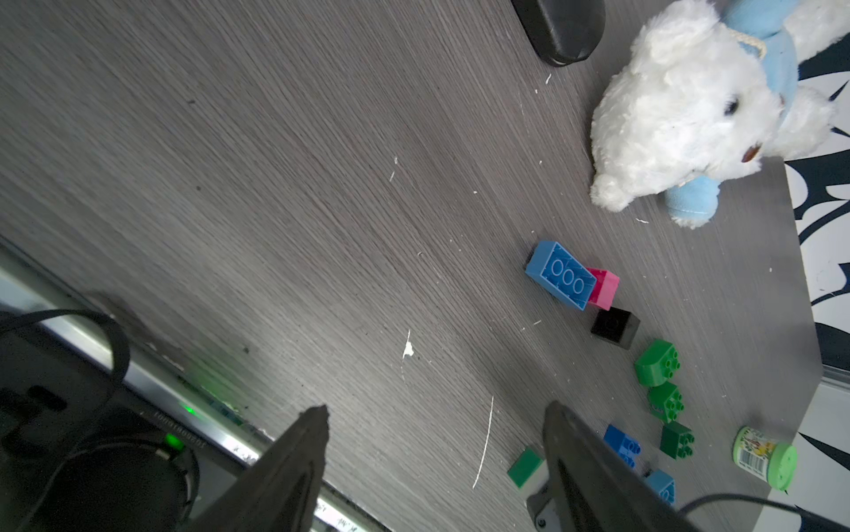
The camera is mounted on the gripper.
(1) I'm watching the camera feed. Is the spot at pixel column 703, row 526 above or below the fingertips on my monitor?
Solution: below
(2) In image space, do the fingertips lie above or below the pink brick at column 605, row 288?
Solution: below
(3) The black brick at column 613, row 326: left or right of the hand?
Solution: right
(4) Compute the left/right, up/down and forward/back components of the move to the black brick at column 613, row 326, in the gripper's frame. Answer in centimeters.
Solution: right: 18 / down: 11 / forward: 17
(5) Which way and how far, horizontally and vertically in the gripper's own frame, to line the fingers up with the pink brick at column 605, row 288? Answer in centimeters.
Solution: right: 16 / down: 6
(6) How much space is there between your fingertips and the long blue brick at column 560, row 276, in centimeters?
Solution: 20
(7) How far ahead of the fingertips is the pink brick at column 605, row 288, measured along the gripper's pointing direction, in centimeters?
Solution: 17
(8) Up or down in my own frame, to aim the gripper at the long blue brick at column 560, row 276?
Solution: down
